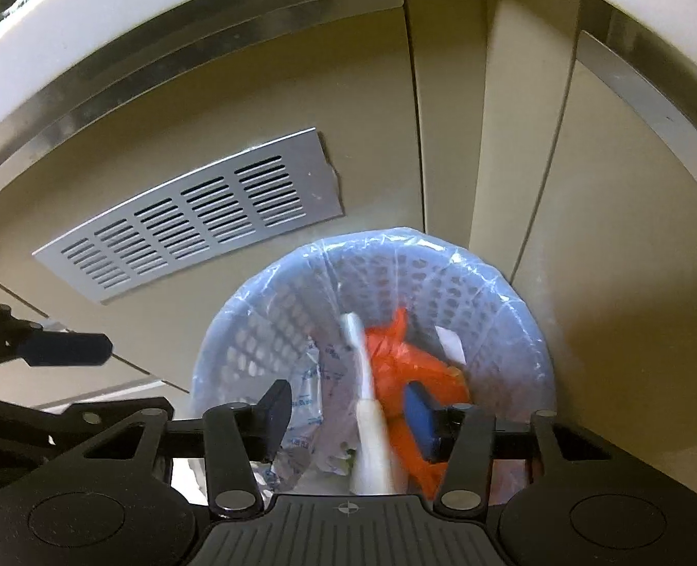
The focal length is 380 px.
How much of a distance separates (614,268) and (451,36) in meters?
0.139

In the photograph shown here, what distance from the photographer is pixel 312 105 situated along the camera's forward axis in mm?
191

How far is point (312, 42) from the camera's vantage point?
0.159 meters

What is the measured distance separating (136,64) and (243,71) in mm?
54

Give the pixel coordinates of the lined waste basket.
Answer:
(375, 312)

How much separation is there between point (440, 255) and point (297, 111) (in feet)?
0.457

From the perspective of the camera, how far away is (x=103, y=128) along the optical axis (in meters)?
0.163

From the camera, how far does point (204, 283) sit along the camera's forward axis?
0.298m

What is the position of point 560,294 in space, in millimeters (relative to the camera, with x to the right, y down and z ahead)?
(117, 6, 190)

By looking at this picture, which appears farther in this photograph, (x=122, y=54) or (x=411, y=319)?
(x=411, y=319)

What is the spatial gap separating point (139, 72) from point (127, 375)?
1.277 ft

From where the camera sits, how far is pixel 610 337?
14.6 cm

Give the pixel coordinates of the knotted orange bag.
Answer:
[411,373]

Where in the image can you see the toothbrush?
(367, 404)

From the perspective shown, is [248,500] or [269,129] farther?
[269,129]

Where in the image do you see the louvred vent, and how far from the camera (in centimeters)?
(194, 219), 23.9 centimeters

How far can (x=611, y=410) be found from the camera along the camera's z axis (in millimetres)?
151

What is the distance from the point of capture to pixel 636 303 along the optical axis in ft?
0.397

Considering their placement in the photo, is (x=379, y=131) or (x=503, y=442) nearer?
(x=503, y=442)

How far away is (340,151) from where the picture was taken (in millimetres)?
222

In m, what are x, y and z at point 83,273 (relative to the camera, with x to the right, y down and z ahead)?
(-0.206, -0.009, 0.250)
